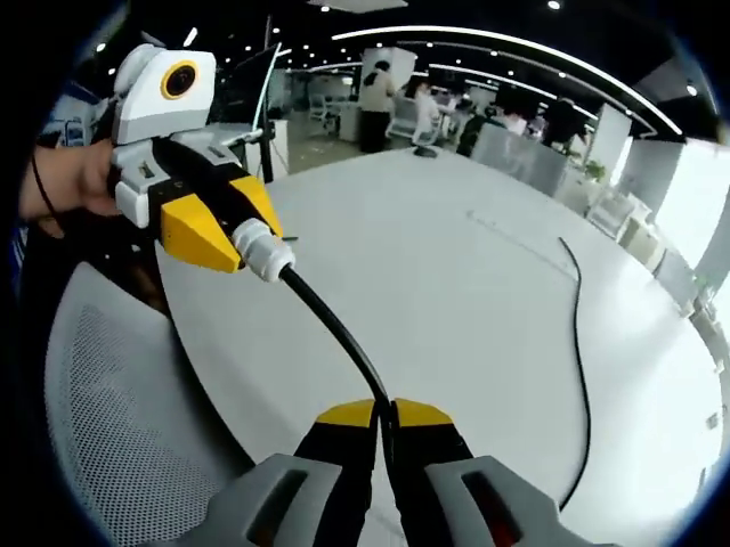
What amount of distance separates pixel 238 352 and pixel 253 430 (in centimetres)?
9.2

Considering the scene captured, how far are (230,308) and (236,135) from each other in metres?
0.433

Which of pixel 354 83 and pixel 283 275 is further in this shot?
pixel 354 83

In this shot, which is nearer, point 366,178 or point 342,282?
point 342,282

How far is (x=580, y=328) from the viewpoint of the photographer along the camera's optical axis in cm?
29.7

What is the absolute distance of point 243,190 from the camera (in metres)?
0.113

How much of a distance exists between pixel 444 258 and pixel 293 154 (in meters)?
3.463

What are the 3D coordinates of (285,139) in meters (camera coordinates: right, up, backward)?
(-0.754, 1.202, -1.659)

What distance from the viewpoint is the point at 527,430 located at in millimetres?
190

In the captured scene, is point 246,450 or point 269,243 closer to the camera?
point 269,243

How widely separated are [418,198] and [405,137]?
2.554 metres

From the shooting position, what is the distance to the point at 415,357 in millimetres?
254

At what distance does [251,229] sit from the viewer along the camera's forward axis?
9.7 cm

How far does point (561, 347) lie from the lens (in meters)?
0.271

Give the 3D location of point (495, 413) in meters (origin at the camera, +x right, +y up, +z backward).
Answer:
(0.128, -0.139, -0.207)

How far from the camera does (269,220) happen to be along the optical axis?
115 millimetres

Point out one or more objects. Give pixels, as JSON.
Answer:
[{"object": "thin black cable", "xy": [340, 333]}, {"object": "small white plastic cable gland", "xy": [264, 252]}]

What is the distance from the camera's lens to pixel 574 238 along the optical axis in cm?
54.4
